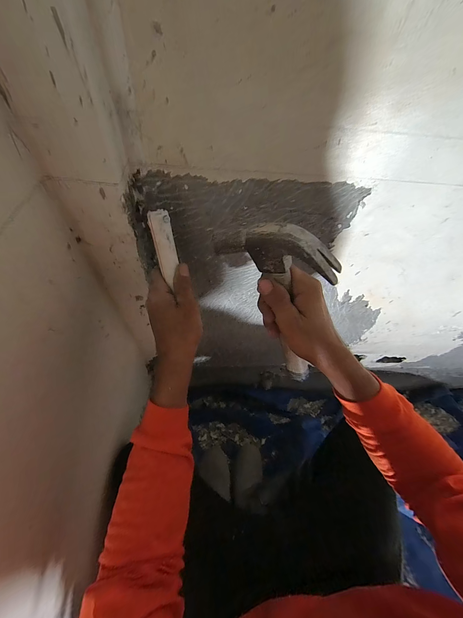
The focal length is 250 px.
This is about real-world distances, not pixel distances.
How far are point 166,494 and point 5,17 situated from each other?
0.437 m

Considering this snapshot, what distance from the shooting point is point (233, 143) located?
0.942ft

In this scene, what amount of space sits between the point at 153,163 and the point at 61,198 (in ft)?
0.381

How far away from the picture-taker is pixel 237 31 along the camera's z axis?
21.8 centimetres

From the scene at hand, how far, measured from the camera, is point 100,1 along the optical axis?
19.9cm

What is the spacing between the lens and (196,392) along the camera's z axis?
1.004 metres

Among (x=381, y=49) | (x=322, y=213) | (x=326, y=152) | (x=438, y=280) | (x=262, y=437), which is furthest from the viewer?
(x=262, y=437)

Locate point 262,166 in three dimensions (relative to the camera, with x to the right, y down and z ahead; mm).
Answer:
(39, -179, 309)

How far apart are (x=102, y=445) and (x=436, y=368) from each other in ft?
3.543

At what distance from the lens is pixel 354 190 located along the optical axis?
341mm

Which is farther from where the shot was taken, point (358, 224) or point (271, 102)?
point (358, 224)

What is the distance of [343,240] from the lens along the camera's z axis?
41.1 centimetres

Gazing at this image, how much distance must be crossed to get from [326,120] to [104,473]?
62.5 cm

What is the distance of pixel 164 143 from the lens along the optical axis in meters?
0.286

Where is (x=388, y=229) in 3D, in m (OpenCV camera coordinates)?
(0.253, -0.129, 0.397)

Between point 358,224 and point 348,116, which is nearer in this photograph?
point 348,116

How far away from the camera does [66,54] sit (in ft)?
0.614

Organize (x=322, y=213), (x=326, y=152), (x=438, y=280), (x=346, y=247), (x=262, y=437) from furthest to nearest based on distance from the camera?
(x=262, y=437) → (x=438, y=280) → (x=346, y=247) → (x=322, y=213) → (x=326, y=152)

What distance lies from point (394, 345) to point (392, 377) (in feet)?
1.615

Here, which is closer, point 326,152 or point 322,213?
point 326,152

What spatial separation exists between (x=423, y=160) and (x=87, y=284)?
0.485m

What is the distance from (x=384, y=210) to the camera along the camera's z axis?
367 mm

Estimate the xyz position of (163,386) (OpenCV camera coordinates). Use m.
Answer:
(-0.084, 0.096, 0.304)
